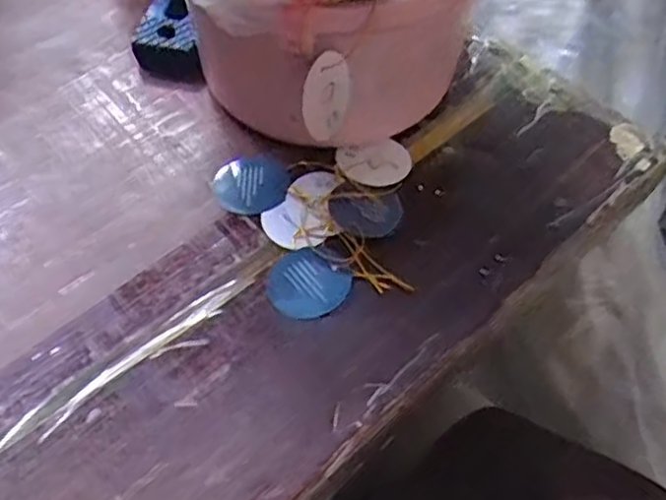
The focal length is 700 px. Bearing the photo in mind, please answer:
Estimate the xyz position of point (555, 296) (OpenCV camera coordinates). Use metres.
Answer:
(0.194, 0.041, 0.611)

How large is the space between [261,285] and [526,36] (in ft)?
1.087

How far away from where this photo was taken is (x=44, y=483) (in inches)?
14.46

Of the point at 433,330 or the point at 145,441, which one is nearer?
the point at 145,441

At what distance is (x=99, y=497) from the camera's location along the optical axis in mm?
364

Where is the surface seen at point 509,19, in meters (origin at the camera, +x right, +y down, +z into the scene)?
(0.156, -0.203, 0.615)

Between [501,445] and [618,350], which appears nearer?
[501,445]

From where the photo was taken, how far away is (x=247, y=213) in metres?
0.473

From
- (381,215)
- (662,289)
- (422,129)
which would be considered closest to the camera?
(381,215)

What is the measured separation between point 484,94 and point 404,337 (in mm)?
224

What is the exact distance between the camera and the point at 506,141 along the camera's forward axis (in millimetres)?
523

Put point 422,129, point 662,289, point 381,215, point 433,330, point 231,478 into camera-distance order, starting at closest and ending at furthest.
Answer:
1. point 231,478
2. point 433,330
3. point 381,215
4. point 422,129
5. point 662,289

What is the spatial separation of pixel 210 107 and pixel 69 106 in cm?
10.7

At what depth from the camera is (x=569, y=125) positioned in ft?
1.743

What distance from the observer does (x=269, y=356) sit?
412 millimetres

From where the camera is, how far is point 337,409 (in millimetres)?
396

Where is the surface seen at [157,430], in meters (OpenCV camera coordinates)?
(-0.097, 0.100, 0.387)

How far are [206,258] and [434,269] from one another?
0.147 meters

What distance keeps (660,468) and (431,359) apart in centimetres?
32.8

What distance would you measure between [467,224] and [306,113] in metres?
0.138

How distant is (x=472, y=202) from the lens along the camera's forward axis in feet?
1.585

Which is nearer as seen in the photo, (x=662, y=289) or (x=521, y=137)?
(x=521, y=137)

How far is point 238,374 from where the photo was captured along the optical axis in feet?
1.334
